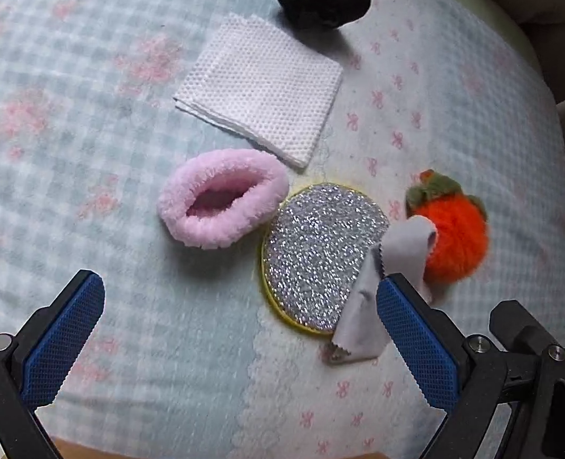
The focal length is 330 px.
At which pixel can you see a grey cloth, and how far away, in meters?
[363,316], 0.223 meters

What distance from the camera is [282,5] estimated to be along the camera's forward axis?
23.1 centimetres

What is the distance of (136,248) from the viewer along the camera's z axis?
19.5cm

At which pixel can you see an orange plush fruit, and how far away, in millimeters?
(456,237), 220 millimeters

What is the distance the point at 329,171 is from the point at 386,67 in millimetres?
128

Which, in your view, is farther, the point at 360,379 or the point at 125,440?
the point at 360,379

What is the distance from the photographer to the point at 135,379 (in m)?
0.190

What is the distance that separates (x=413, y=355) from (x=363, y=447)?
22.9 centimetres

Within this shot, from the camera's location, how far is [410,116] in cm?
27.7

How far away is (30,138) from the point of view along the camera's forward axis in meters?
0.168

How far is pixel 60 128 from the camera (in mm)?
177

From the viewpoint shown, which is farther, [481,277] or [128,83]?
[481,277]

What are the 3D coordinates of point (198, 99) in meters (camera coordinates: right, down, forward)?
(-0.058, -0.091, 0.211)

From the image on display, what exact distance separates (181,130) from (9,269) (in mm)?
159

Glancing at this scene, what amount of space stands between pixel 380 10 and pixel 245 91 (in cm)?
19.4

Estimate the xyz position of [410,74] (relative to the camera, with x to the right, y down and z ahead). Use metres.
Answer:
(0.134, -0.149, 0.282)

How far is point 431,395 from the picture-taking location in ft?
0.259

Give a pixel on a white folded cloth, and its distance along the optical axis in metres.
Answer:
[260,89], 0.224 metres

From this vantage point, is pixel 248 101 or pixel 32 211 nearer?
pixel 32 211

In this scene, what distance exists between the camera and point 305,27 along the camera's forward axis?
23.6cm

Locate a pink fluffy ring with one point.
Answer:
(223,198)
